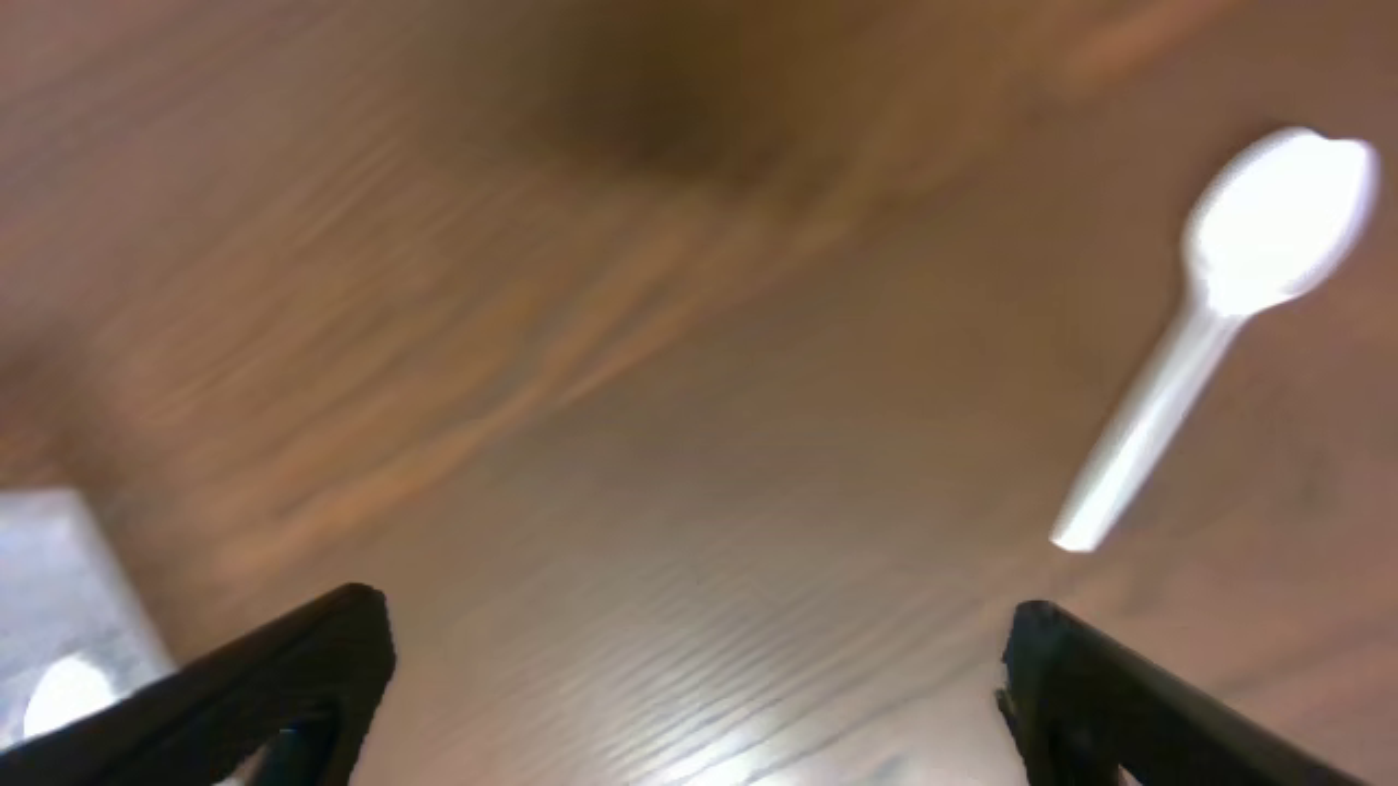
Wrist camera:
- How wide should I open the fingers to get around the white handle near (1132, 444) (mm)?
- 21 mm
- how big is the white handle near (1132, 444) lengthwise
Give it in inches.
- 4 in
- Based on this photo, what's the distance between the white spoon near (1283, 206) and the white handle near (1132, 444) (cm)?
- 10 cm
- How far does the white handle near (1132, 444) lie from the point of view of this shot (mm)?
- 262 mm
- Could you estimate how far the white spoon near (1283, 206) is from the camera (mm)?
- 259 mm
